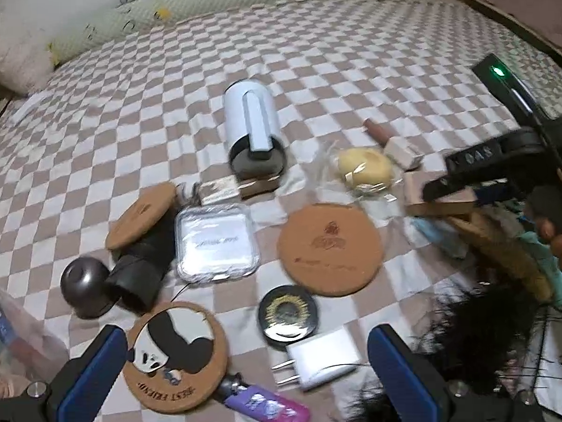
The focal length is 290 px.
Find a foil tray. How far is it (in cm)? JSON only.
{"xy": [215, 242], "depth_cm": 26.8}
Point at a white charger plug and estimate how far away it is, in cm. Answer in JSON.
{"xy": [318, 357], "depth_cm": 18.8}
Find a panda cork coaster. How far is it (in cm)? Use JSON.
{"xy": [175, 353], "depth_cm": 21.4}
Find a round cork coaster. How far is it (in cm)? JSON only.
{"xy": [330, 247], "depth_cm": 25.0}
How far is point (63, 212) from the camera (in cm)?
32.8
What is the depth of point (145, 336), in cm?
22.9
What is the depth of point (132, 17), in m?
0.641
